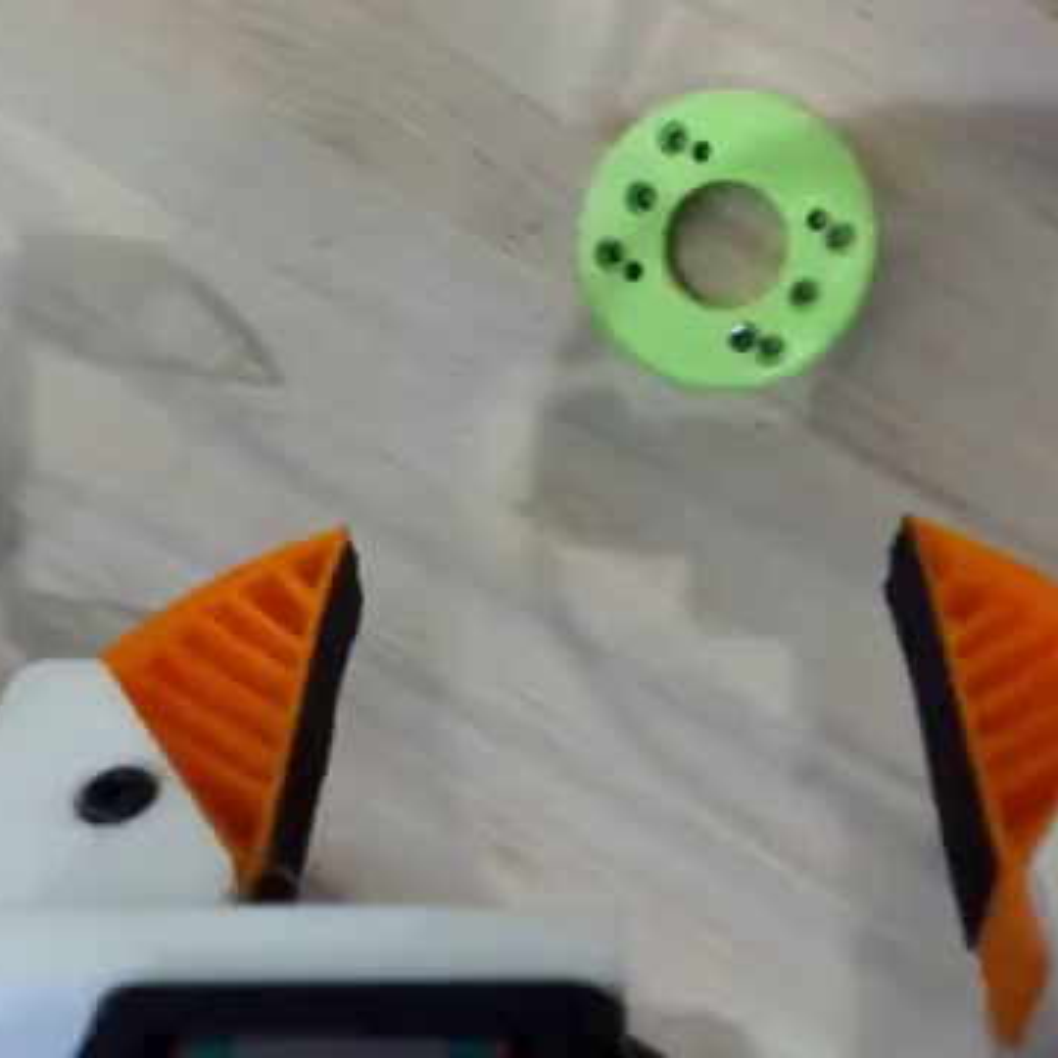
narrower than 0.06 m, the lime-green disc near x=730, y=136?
no
